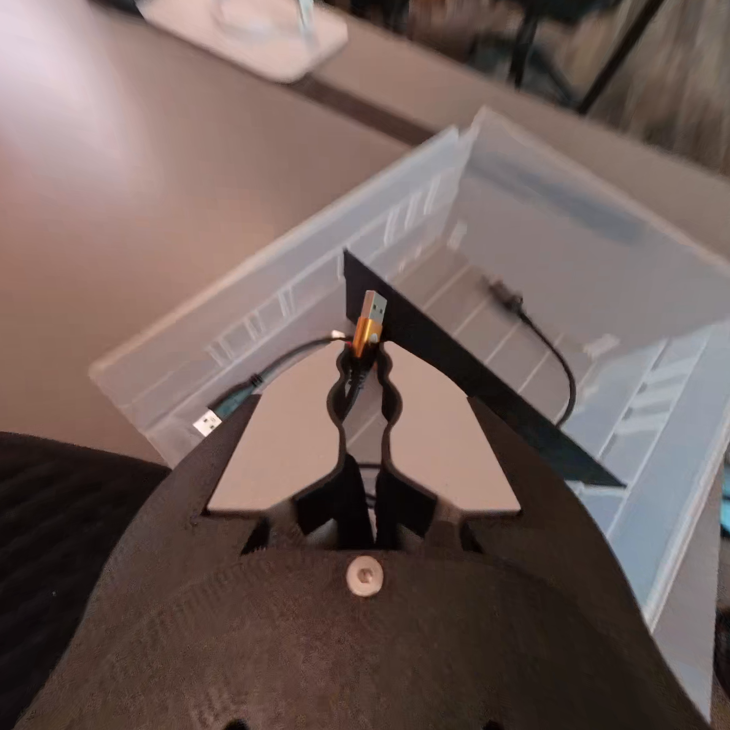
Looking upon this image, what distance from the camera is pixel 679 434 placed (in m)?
0.152

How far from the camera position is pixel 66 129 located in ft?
0.982

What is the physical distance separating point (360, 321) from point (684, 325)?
230 millimetres

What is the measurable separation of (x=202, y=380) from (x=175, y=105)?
1.151 feet

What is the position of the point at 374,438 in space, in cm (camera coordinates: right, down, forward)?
(0.7, 5.3, 22.0)

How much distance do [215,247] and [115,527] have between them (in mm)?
216

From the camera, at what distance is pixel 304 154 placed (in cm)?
32.2

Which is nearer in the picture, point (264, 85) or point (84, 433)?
point (84, 433)

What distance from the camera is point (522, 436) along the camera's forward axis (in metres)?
0.184

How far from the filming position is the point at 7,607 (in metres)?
0.153

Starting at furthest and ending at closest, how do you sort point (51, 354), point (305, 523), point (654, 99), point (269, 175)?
point (654, 99) > point (269, 175) > point (51, 354) > point (305, 523)

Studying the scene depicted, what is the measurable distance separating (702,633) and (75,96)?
0.699 metres

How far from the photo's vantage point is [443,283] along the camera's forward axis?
0.915 ft

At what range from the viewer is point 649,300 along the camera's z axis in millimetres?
213

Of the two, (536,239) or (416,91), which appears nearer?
(536,239)

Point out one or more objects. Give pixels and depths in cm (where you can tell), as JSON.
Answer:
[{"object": "black divider", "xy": [454, 355], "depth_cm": 17.6}, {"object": "clear plastic bin", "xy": [651, 494]}, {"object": "bench", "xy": [138, 197], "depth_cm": 27.9}]

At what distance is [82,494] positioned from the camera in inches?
6.85

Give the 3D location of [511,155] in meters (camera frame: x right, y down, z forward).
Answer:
(0.101, -0.145, 0.212)
